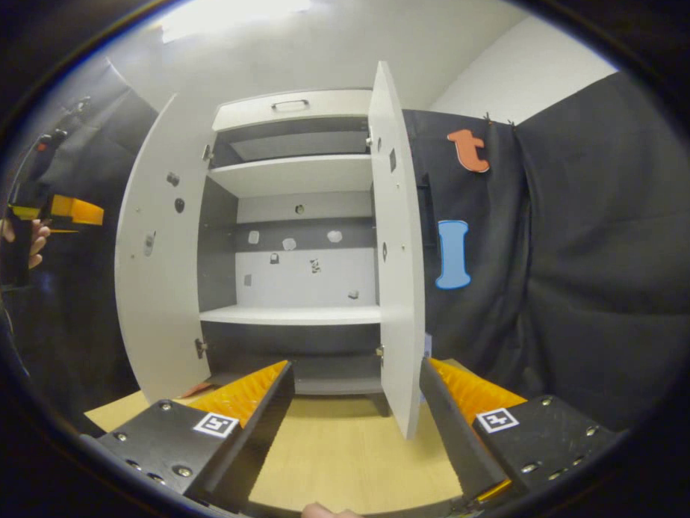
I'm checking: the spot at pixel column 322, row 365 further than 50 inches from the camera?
nope
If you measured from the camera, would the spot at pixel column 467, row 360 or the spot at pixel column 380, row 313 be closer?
spot at pixel column 380, row 313
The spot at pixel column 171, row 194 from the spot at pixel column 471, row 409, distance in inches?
22.7
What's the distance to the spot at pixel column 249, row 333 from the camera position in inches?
28.0
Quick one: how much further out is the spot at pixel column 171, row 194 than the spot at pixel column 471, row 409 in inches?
12.1
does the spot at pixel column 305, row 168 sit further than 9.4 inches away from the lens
yep
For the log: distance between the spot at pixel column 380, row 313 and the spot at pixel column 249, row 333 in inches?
17.9
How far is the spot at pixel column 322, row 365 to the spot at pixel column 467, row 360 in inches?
23.0
